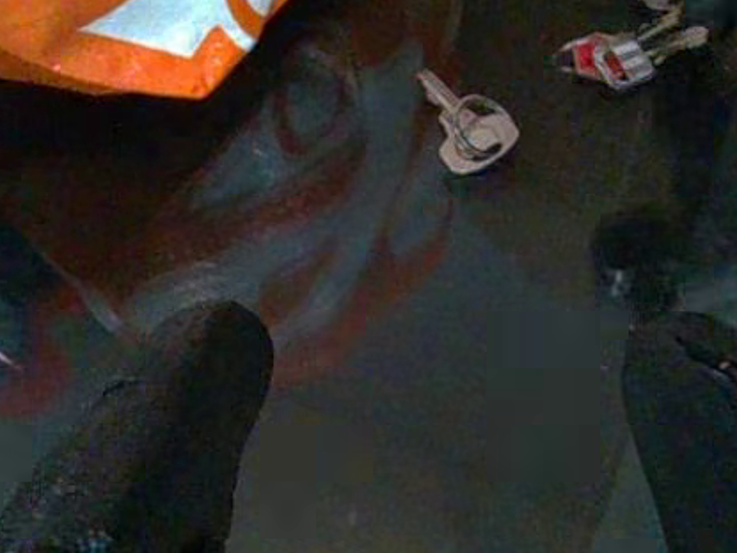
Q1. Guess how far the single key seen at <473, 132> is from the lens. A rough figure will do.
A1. 25 centimeters.

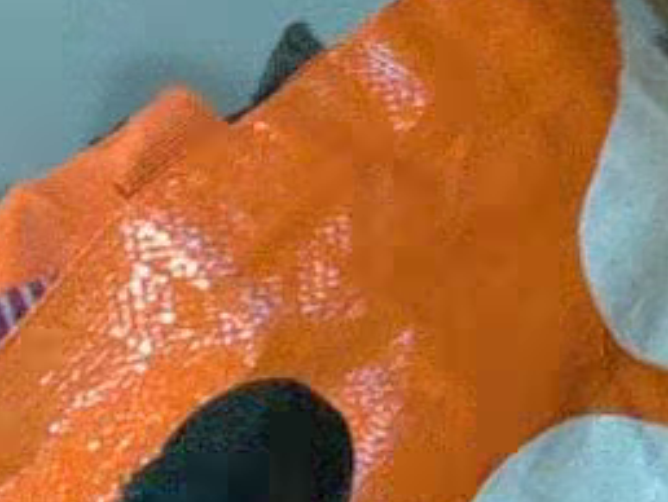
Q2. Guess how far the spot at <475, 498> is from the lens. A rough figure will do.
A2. 25 centimeters.

